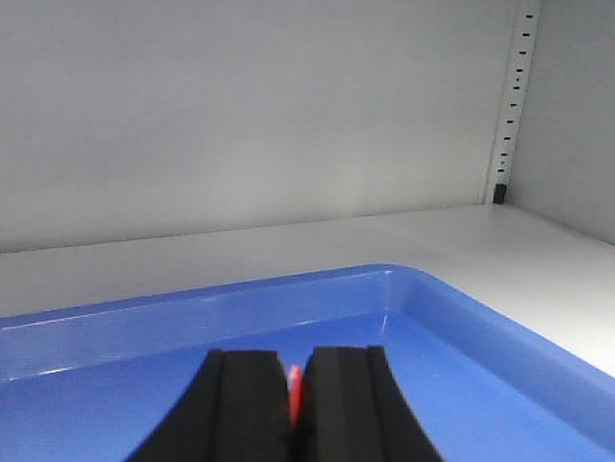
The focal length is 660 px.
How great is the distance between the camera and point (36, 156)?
53.9cm

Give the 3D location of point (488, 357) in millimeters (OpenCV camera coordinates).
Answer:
(114, 79, 419)

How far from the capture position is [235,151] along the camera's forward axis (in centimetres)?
62.3

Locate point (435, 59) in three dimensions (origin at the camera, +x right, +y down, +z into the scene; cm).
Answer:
(13.5, -18.1, 69.8)

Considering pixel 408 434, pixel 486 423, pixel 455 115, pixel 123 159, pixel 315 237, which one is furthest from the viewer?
pixel 455 115

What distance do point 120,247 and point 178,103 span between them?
0.137 m

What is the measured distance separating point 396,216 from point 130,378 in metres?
0.402

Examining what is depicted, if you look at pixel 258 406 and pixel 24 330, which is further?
pixel 24 330

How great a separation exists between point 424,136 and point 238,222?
23.2 centimetres

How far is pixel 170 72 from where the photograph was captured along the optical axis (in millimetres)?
569

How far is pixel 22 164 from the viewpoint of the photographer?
536mm

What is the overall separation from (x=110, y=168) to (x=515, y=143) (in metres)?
0.471

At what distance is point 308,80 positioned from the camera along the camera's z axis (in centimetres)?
63.6

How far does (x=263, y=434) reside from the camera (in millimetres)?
99

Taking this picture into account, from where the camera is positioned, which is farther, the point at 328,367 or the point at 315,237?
the point at 315,237

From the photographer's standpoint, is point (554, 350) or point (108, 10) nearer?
point (554, 350)

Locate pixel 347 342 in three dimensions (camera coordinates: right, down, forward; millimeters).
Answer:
(27, 74, 439)

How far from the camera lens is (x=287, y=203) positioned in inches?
26.36

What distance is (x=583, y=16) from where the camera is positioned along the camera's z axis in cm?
69.0

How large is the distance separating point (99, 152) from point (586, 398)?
1.364 ft

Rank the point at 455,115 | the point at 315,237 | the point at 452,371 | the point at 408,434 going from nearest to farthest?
the point at 408,434 < the point at 452,371 < the point at 315,237 < the point at 455,115

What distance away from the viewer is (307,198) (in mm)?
679

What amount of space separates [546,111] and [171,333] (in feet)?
1.710
